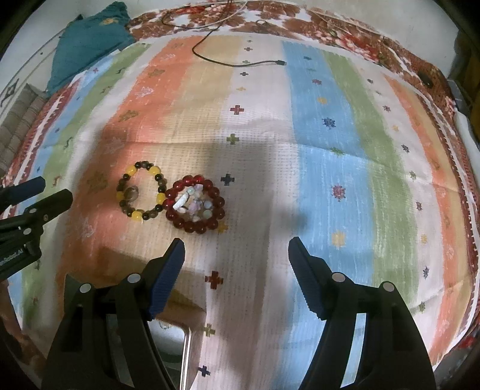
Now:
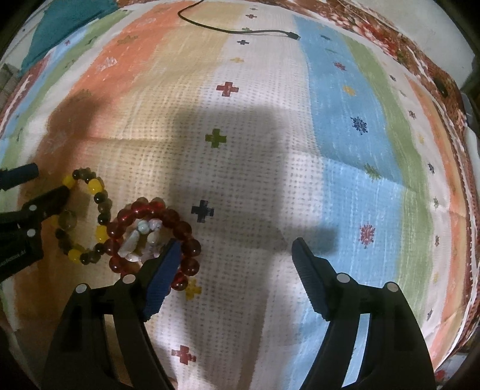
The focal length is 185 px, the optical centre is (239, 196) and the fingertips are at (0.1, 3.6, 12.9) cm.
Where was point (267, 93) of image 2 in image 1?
[262, 110]
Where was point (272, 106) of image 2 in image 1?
[266, 118]
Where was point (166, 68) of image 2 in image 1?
[194, 96]
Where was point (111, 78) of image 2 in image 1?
[152, 103]
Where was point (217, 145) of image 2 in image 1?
[233, 143]
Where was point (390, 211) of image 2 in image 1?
[357, 177]
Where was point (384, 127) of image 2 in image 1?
[352, 123]
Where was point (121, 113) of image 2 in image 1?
[168, 126]
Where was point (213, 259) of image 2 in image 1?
[235, 205]
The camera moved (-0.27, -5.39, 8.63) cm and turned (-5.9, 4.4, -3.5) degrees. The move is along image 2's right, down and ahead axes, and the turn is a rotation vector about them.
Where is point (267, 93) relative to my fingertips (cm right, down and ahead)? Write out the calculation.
Match in image 1: (262, 110)
Lens distortion: noticeable, but triangulation still works here
Without the rotation = (262, 110) rotated by (5.9, -4.4, 3.5) degrees = (255, 88)
Disparity in x = 255 - 267 = -12 px
Pixels from centre = 255 - 239 = 16 px
Depth = (focal length * move right - pixels from centre * move ahead) / disparity = (185 * (-0.27) - 16 * 8.63) / (-12) = (-49.95 - 138.08) / (-12) = -188.03 / (-12) = 15.7 cm
Right of the camera: about 2.7 cm
Down from the camera: about -10.0 cm
From the fingertips = (right, down, depth) - fingertips = (2.7, -10.0, 15.7) - (0.1, 3.6, 12.9) = (2.6, -13.6, 2.8) cm
Would the fingertips close on that exact spot? no
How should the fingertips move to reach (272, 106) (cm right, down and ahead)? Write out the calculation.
Match in image 1: (266, 118)
Lens distortion: noticeable, but triangulation still works here
Without the rotation = (266, 118) rotated by (5.9, -4.4, 3.5) degrees = (258, 97)
Disparity in x = 258 - 272 = -14 px
Pixels from centre = 258 - 239 = 19 px
Depth = (focal length * move right - pixels from centre * move ahead) / disparity = (185 * (-0.27) - 19 * 8.63) / (-14) = (-49.95 - 163.97) / (-14) = -213.92 / (-14) = 15.3 cm
Right of the camera: about 3.1 cm
Down from the camera: about -8.2 cm
From the fingertips = (right, down, depth) - fingertips = (3.1, -8.2, 15.3) - (0.1, 3.6, 12.9) = (3.0, -11.8, 2.4) cm
Would the fingertips close on that exact spot? no
